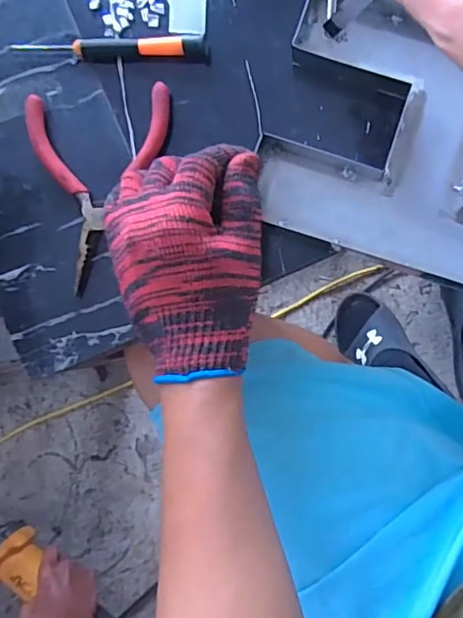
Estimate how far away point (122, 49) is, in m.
0.394
